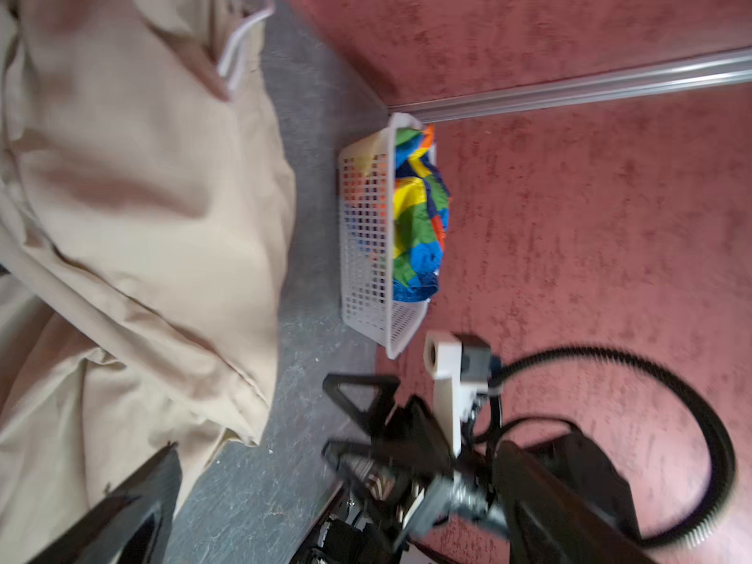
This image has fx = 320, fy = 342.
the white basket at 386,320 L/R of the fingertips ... right
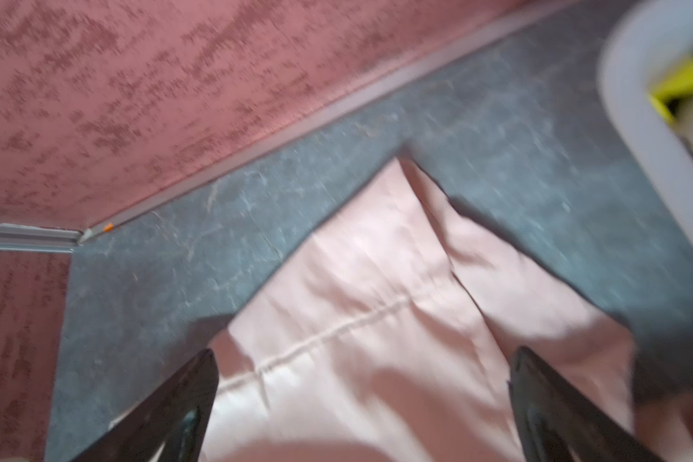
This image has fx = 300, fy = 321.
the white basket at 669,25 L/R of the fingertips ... right
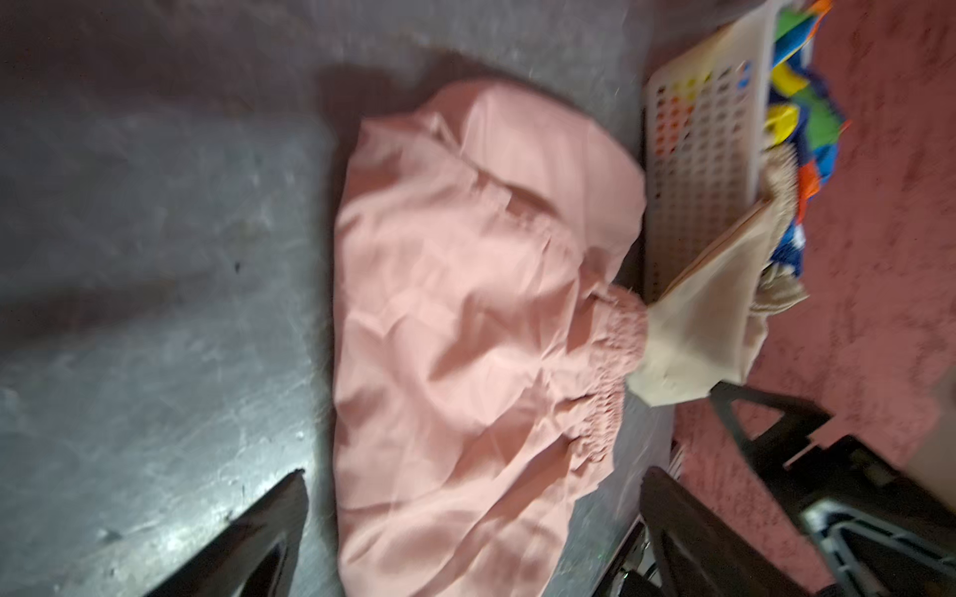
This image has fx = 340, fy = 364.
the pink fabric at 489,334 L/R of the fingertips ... right
